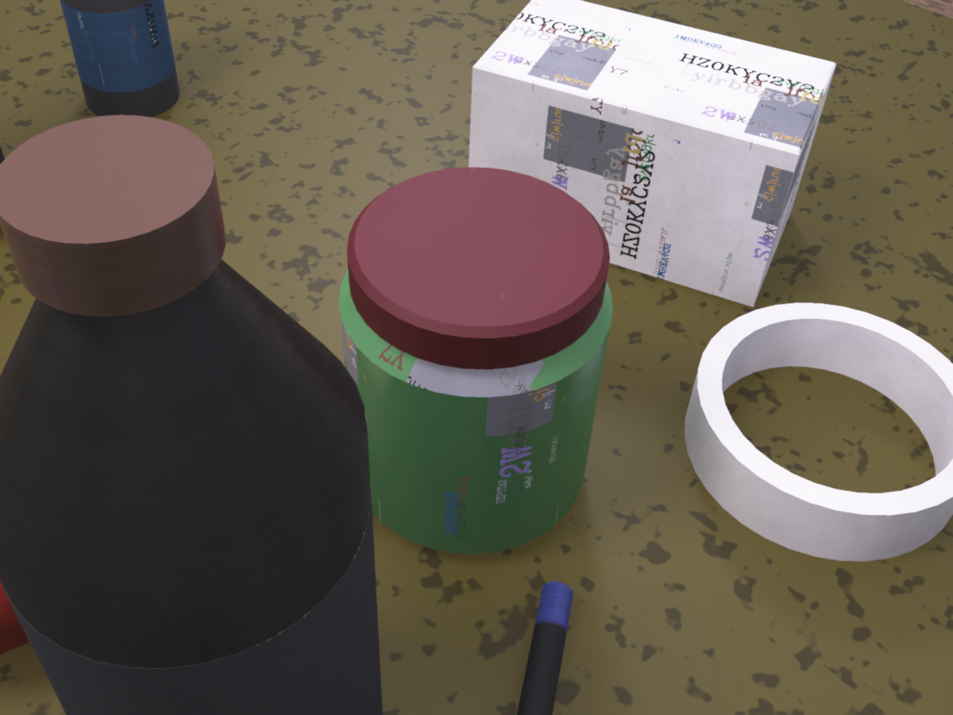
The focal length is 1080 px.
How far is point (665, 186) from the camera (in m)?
0.394
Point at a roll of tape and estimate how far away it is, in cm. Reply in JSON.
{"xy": [795, 498], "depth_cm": 32.1}
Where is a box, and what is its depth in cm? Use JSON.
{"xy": [653, 135], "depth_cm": 38.2}
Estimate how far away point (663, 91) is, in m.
0.387
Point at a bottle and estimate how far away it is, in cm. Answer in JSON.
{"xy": [173, 450], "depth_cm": 16.1}
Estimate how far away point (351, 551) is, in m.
0.194
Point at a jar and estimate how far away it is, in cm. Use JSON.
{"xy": [476, 353], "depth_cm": 26.7}
